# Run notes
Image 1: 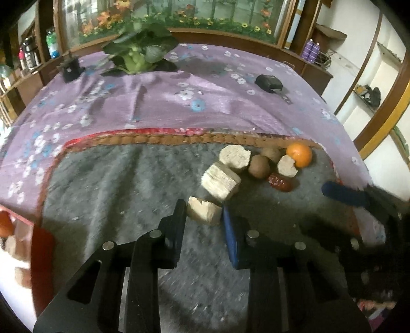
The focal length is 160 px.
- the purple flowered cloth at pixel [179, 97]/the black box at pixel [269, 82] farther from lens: the black box
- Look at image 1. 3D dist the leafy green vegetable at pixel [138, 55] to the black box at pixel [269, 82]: 0.26m
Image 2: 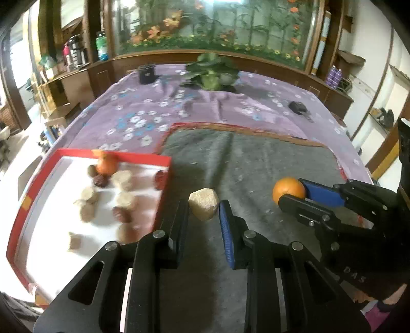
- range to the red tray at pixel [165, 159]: 0.21m
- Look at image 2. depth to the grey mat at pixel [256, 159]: 0.25m
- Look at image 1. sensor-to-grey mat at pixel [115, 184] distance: 0.13m
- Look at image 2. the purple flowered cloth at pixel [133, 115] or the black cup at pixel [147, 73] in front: the purple flowered cloth
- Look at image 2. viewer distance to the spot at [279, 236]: 0.17m
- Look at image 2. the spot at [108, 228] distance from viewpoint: 0.16m
